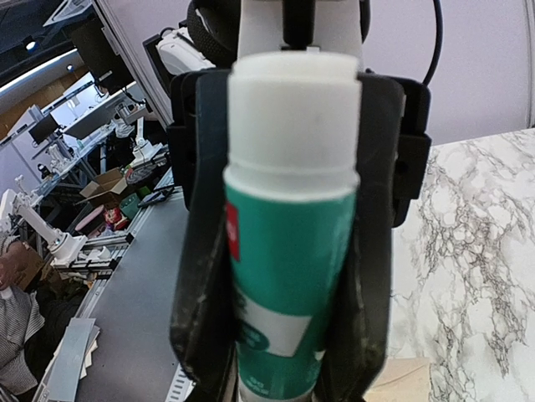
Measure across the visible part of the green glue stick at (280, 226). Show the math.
Physical size ≈ 1.8 cm
Endpoints: (226, 225), (350, 228)
Apparent size = √((350 − 226)² + (228 − 225)²) = 124 px
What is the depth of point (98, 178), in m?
2.86
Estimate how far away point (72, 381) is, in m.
0.47
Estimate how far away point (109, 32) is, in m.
0.65
